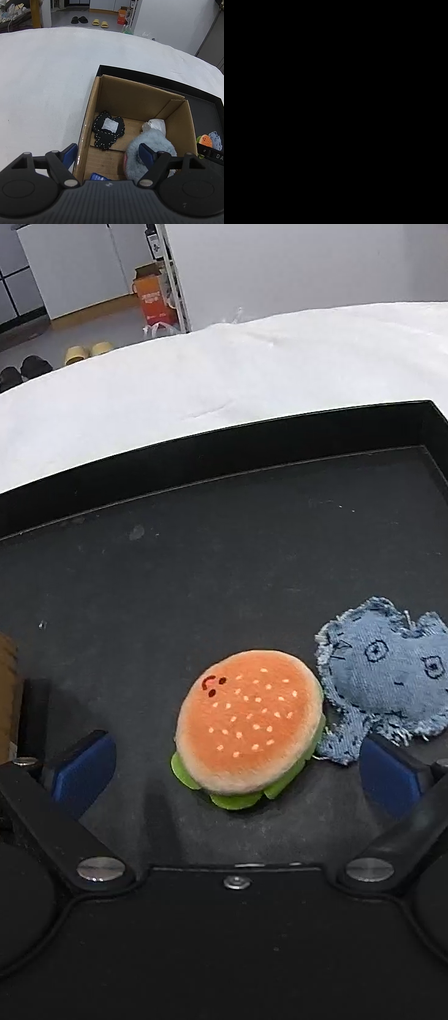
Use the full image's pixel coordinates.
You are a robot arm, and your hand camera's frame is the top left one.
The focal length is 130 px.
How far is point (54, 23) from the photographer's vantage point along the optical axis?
1.468 m

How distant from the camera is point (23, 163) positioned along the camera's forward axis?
0.241ft

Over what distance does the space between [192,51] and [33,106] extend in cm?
178.6

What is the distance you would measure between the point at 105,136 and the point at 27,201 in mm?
167

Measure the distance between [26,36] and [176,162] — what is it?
67.2 centimetres

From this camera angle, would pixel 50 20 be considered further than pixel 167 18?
Yes

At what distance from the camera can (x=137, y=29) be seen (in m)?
1.199

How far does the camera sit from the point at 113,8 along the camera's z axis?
5.987ft

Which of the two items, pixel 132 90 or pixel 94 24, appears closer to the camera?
pixel 132 90

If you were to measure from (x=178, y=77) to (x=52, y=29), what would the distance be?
1.899 feet

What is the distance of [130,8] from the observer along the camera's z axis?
4.071 feet

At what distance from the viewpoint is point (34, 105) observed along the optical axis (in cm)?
24.5

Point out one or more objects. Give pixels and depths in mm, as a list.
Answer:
- blue packet [97,176]: 161 mm

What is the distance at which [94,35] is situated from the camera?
454 mm

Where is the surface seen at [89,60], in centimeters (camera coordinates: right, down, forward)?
(-6.5, -15.1, 35.2)

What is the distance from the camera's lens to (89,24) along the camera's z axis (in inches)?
58.64

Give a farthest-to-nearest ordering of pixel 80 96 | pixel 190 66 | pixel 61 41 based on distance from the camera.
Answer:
pixel 190 66
pixel 61 41
pixel 80 96

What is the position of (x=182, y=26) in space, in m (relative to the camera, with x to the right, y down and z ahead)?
(0.797, -0.972, 1.052)
